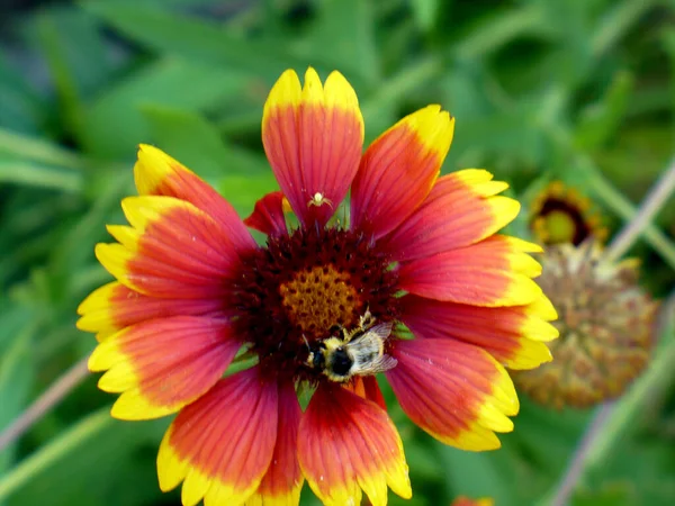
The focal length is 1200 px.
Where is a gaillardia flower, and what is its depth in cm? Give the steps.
Location: (591, 328)
Endpoints: (577, 407), (600, 245)
Size in pixels = √((600 − 577)² + (407 − 245)²) = 164 px
Real size ≈ 2.7 cm
Depth = focal length × real size / size in pixels = 1200 × 2.7 / 164 = 19.8 cm
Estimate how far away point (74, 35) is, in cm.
28.3
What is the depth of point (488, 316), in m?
0.168
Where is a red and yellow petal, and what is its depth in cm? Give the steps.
Location: (313, 142)
Endpoints: (309, 68), (320, 225)
Size in pixels = √((320 − 309)² + (225 − 68)²) = 157 px
Real size ≈ 2.3 cm
Depth = focal length × real size / size in pixels = 1200 × 2.3 / 157 = 17.6 cm
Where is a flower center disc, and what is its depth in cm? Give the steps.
Location: (309, 295)
Endpoints: (237, 334), (384, 253)
Size in pixels = √((384 − 237)² + (334 − 253)²) = 168 px
Real size ≈ 2.5 cm
Depth = focal length × real size / size in pixels = 1200 × 2.5 / 168 = 17.9 cm
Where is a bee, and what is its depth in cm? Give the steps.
Location: (353, 351)
Endpoints: (307, 364), (390, 333)
Size in pixels = √((390 − 307)² + (364 − 333)²) = 89 px
Real size ≈ 1.3 cm
Depth = focal length × real size / size in pixels = 1200 × 1.3 / 89 = 17.5 cm
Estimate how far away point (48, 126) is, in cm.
27.2
